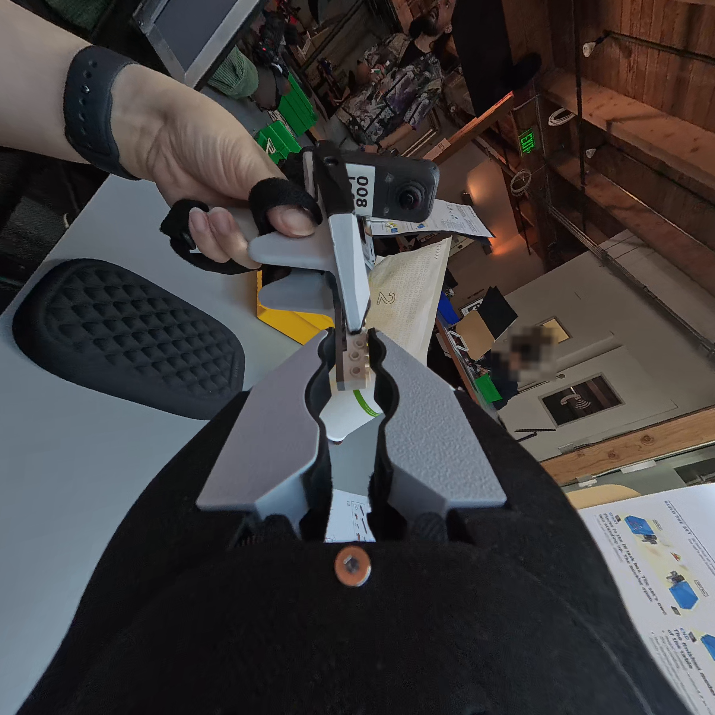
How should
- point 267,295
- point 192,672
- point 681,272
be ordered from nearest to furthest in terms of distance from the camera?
1. point 192,672
2. point 267,295
3. point 681,272

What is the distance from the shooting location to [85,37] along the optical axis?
2.126 feet

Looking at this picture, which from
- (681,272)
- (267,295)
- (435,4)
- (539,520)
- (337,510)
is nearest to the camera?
(539,520)

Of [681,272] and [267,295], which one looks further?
[681,272]

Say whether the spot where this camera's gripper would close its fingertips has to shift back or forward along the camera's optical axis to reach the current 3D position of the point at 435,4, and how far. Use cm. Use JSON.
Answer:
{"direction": "forward", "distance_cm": 238.4}

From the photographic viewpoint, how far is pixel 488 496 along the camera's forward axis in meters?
0.065

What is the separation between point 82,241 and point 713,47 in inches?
172.22

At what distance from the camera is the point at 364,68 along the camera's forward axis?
91.12 inches

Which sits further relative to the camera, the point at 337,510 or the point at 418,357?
the point at 418,357

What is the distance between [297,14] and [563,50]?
3.523 metres

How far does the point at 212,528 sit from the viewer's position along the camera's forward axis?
5.9cm

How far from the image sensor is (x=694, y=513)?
43.2cm

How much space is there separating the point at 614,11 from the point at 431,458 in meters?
5.111

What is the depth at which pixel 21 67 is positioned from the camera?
170 mm

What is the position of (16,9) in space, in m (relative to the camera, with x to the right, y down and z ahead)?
(-0.193, -0.197, 0.169)

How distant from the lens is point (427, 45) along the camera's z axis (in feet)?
7.938

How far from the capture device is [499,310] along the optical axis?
2.035 m

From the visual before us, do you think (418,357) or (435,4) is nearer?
(418,357)

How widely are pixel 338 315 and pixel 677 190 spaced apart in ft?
16.954

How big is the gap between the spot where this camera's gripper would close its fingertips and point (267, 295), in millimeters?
68

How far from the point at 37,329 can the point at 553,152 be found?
6.830 m

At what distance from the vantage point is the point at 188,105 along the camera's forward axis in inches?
7.00

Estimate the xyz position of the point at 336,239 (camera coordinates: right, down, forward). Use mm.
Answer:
(-10, -59, 151)

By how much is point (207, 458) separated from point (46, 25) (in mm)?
282

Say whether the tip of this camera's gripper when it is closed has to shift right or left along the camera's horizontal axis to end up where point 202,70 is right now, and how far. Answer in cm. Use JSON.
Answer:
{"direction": "left", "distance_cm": 20.8}

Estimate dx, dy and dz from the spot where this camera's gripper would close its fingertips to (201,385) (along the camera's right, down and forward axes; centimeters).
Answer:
(-15.2, 4.1, 14.3)

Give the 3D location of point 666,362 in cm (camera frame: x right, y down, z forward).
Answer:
(382.4, 6.2, 371.8)
